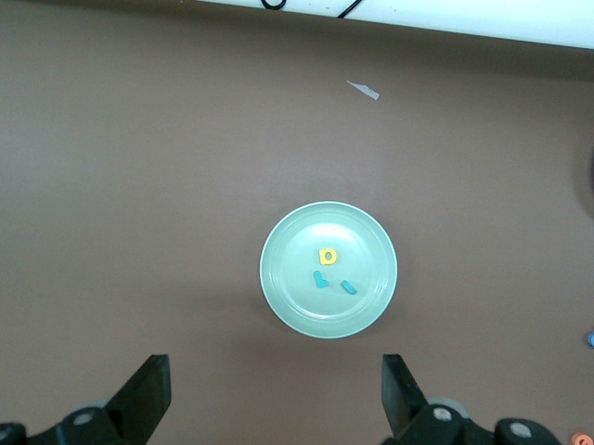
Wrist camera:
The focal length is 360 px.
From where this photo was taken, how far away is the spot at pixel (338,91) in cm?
54.6 cm
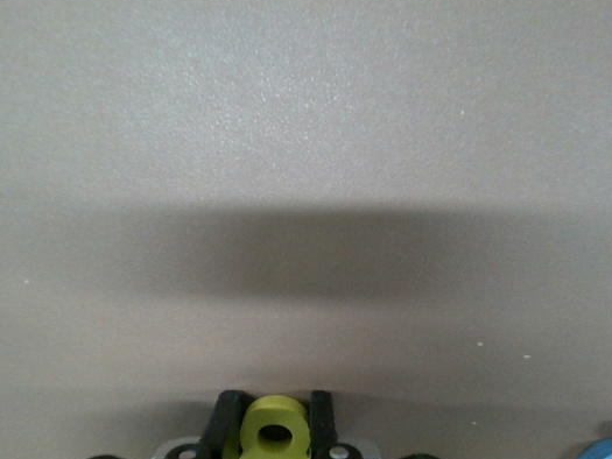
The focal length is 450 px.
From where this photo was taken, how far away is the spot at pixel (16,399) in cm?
15.6 cm
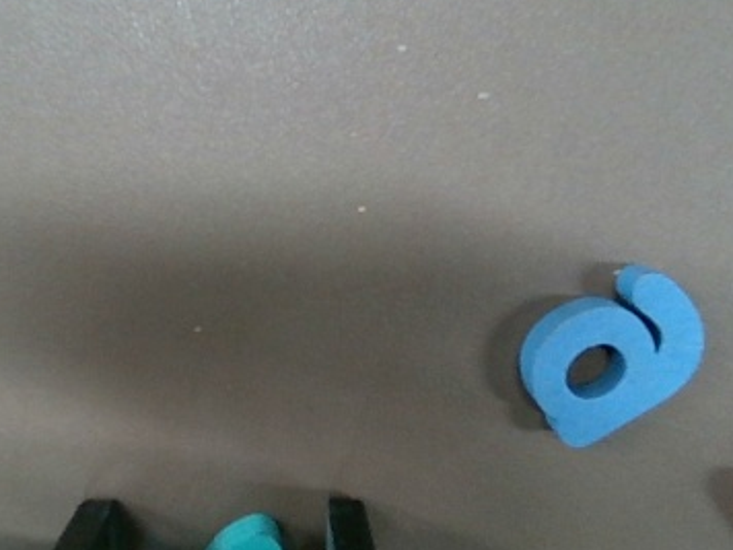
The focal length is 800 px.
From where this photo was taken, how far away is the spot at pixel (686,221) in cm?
15.6 cm
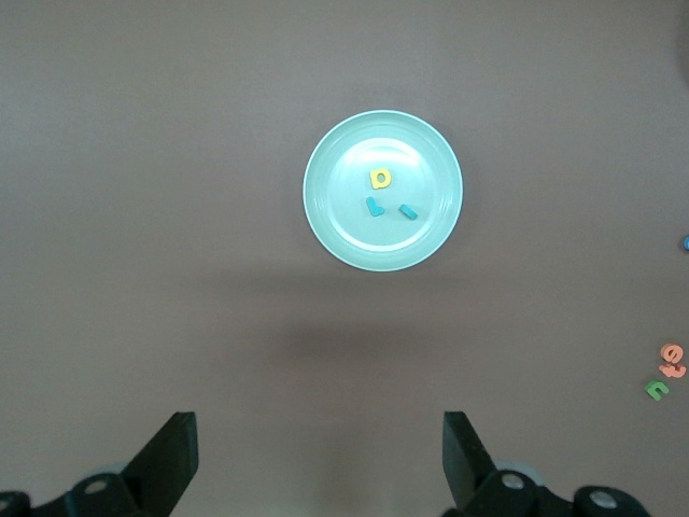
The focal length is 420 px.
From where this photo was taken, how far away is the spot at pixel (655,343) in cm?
57.1 cm
